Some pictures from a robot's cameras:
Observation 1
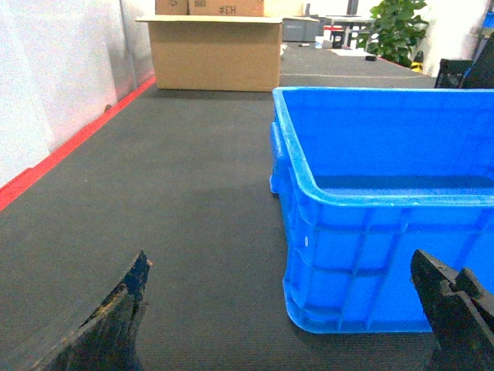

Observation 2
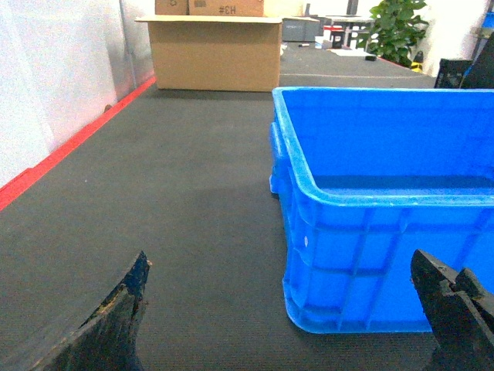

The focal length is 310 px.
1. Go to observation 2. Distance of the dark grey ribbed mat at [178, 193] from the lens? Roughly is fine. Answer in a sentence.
From where the picture was taken, the dark grey ribbed mat at [178, 193] is about 56cm away.
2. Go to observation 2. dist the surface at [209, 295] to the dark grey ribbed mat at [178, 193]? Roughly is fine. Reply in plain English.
Straight-line distance, the surface at [209, 295] to the dark grey ribbed mat at [178, 193]: 24cm.
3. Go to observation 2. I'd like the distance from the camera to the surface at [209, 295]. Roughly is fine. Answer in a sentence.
The surface at [209, 295] lies at roughly 37cm from the camera.
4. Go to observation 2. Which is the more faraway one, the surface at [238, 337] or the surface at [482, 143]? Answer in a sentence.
For the surface at [238, 337] versus the surface at [482, 143], the deeper object is the surface at [482, 143].
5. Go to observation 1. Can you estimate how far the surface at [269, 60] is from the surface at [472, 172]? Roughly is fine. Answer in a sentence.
Going straight from the surface at [472, 172] to the surface at [269, 60] covers 77cm.
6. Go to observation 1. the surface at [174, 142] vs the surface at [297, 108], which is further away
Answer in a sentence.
Given the surface at [174, 142] and the surface at [297, 108], the farther one from the lens is the surface at [174, 142].
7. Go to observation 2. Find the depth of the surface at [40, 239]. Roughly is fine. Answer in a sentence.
Looking through the camera, the surface at [40, 239] is about 45cm away.
